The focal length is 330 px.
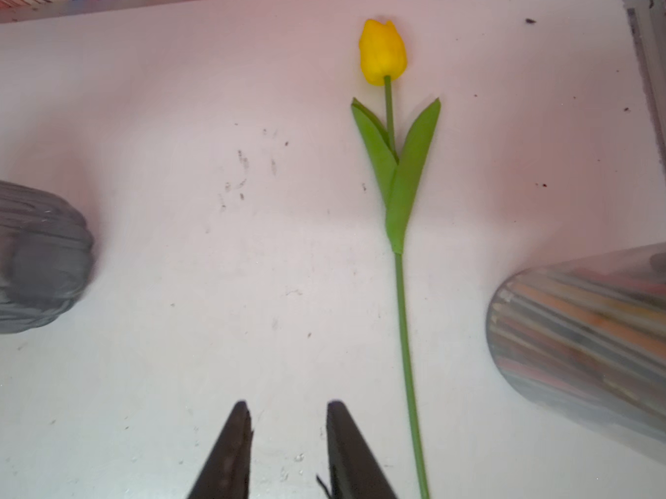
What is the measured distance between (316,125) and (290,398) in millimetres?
198

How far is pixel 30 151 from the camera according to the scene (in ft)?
0.877

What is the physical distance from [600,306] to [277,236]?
0.612ft

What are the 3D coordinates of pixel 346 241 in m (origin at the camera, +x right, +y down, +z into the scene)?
(0.008, -0.006, 0.255)

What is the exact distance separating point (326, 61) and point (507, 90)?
0.480 ft

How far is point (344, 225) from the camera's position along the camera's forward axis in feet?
0.842

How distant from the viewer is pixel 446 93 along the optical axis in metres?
0.275

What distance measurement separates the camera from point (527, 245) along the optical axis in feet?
0.837

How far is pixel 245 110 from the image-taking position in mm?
273

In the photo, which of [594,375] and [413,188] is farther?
[413,188]

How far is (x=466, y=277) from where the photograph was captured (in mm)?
251

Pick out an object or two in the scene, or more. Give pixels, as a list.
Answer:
- clear glass vase [648, 336]

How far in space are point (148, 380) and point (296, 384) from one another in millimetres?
113

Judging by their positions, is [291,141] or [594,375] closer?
[594,375]

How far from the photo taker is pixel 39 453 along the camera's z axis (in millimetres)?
228

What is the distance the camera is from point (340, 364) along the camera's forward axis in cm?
24.0

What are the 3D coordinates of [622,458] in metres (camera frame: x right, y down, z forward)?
(0.172, 0.117, 0.233)

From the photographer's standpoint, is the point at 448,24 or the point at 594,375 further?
the point at 448,24
